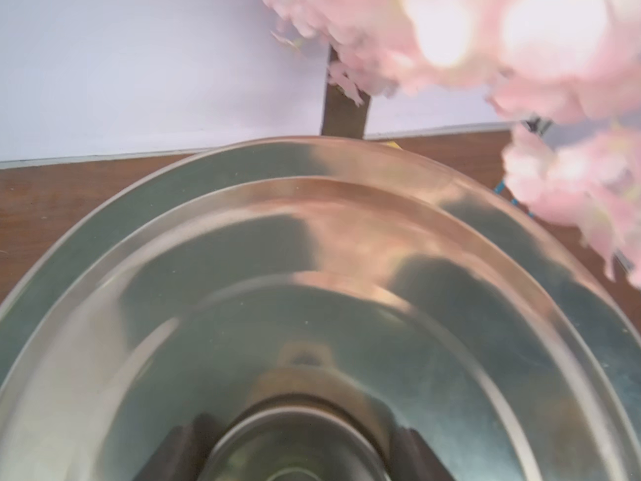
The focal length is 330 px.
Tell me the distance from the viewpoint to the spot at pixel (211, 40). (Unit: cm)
44.6 centimeters
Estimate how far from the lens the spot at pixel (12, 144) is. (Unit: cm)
47.1 centimeters
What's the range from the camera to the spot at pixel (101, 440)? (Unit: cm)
10.3 centimeters
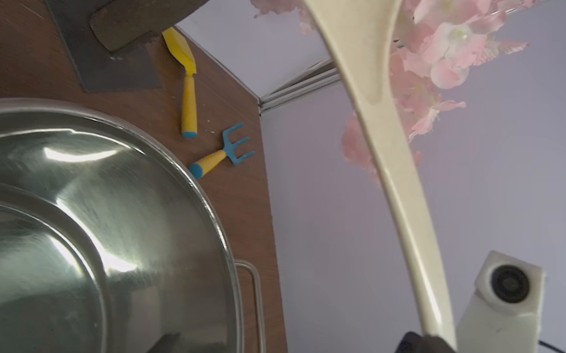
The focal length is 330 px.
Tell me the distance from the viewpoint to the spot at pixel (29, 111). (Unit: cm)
18.2 centimeters
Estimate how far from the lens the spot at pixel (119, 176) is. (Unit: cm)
28.7 centimeters
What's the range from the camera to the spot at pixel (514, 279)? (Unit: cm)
21.9 centimeters
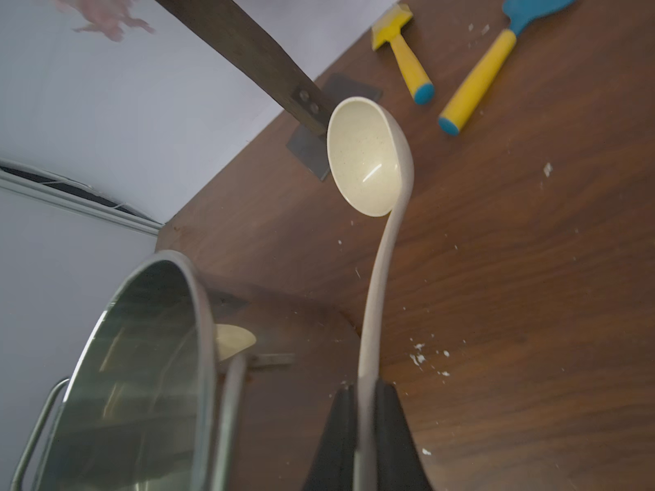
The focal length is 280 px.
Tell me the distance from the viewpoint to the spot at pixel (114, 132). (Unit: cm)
63.6 centimeters
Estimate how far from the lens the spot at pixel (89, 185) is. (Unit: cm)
76.8 centimeters
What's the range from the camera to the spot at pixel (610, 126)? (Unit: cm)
18.8 centimeters
